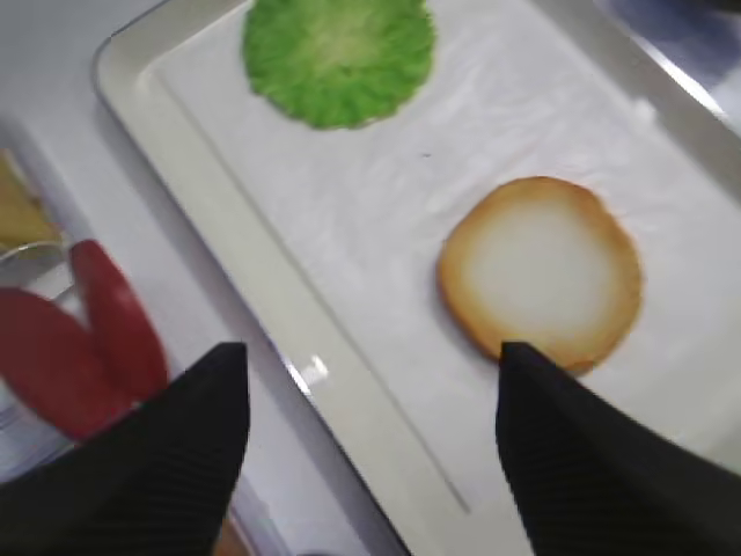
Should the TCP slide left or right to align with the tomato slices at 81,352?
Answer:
left
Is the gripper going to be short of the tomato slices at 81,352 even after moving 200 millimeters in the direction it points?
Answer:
no
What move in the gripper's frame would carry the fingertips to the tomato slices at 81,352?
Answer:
left 139 millimeters, down 75 millimeters, forward 137 millimeters
